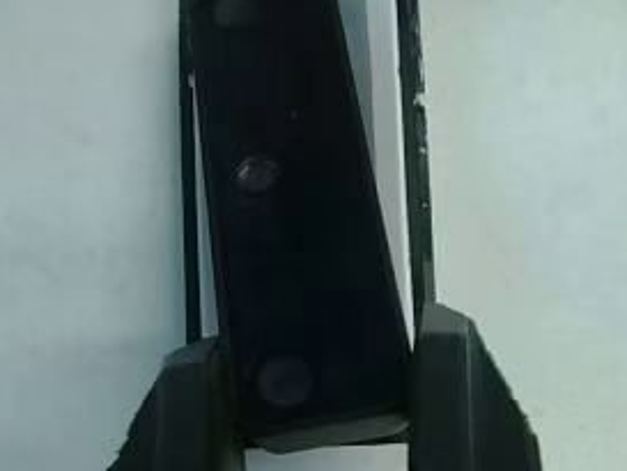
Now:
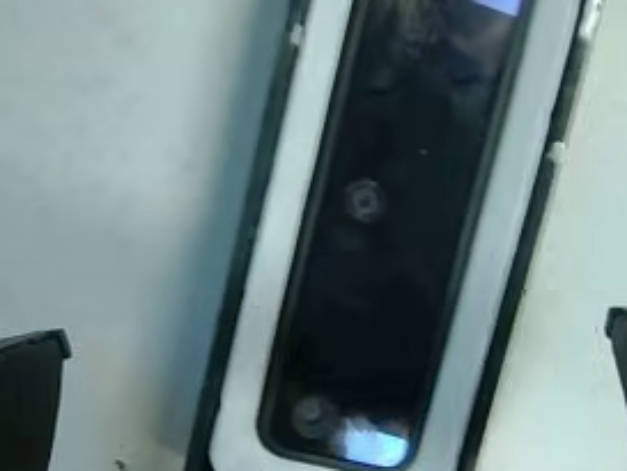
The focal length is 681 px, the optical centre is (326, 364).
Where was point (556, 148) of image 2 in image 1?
[420, 97]
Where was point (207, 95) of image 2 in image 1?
[153, 160]
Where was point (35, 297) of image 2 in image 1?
[56, 348]
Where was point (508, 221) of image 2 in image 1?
[396, 162]
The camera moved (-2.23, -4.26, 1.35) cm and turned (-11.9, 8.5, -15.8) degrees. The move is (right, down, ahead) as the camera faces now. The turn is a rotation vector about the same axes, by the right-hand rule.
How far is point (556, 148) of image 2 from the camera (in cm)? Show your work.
Same point in image 1: (420, 97)
Lens distortion: small
Corrected for the turn = (420, 97) rotated by (11.9, -8.5, 15.8) degrees = (419, -48)
Shift in y = -48 - 148 = -196 px
Pixels from centre = -48 - 364 = -412 px
Depth = (focal length × move down - pixels from centre × move ahead) / shift = (681 × (-4.26) - (-412) × 1.35) / (-196) = (-2901.06 - (-556.2)) / (-196) = -2344.86 / (-196) = 12.0 cm
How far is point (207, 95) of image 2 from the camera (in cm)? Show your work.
Same point in image 1: (153, 160)
Lens distortion: small
Corrected for the turn = (153, 160) rotated by (11.9, -8.5, 15.8) degrees = (112, -82)
Shift in y = -82 - 95 = -177 px
Pixels from centre = -82 - 364 = -446 px
Depth = (focal length × move down - pixels from centre × move ahead) / shift = (681 × (-4.26) - (-446) × 1.35) / (-177) = (-2901.06 - (-602.1)) / (-177) = -2298.96 / (-177) = 13.0 cm
